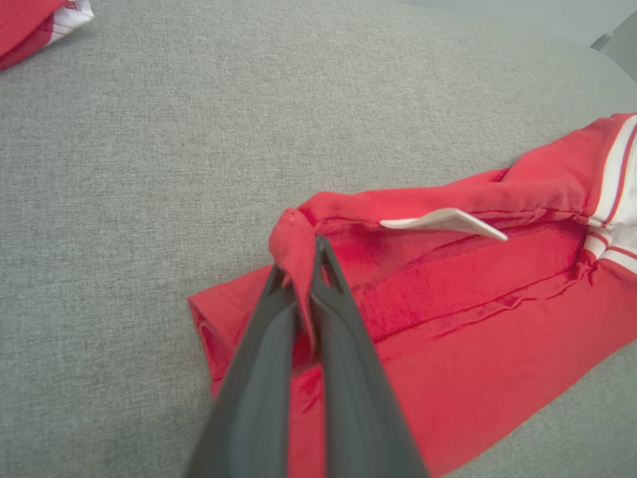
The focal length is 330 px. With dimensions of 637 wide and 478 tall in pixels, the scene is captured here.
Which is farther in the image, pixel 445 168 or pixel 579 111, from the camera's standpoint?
pixel 579 111

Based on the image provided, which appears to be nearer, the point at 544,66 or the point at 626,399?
the point at 626,399

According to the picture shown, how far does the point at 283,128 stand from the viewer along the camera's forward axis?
206 millimetres

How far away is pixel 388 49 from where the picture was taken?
10.77 inches

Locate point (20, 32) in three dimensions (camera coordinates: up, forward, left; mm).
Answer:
(113, 155, 162)

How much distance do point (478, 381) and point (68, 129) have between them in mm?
265

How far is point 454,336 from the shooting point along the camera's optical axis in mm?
194

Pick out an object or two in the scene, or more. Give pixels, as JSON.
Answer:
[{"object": "white care label", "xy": [443, 222]}]

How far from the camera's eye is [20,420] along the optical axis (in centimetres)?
11.7

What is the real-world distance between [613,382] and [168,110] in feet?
1.147

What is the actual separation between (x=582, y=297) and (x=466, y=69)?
214 millimetres

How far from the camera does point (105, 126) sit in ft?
0.549

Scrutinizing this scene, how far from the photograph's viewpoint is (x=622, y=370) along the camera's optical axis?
0.791 feet

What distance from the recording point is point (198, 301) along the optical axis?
147mm

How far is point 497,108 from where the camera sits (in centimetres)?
29.4

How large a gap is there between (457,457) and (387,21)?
0.333 meters

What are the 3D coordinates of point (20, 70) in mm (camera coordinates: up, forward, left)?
(96, 163, 169)

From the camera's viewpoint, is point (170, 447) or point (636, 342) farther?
point (636, 342)
